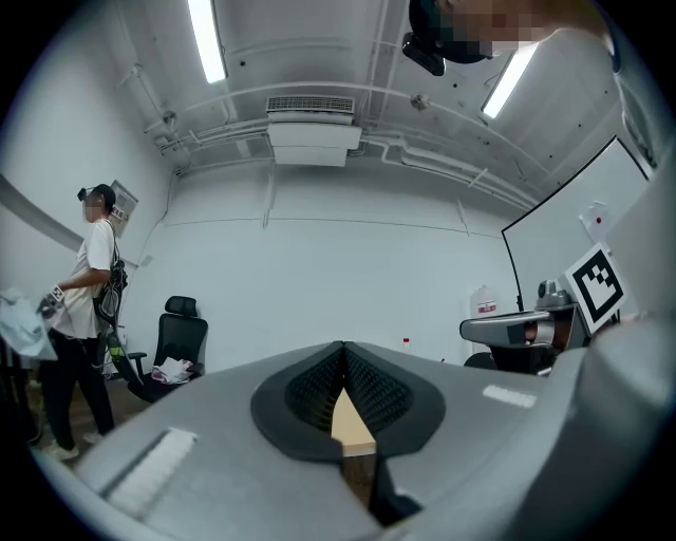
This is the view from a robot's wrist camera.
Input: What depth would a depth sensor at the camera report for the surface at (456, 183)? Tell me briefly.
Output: 2.14 metres.
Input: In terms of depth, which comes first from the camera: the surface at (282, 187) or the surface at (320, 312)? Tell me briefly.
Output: The surface at (320, 312).
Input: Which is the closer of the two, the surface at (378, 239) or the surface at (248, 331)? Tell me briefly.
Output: It looks like the surface at (248, 331) is nearer.
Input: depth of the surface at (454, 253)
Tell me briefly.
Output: I'd say 1.68 metres.
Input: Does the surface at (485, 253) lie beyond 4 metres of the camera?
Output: no
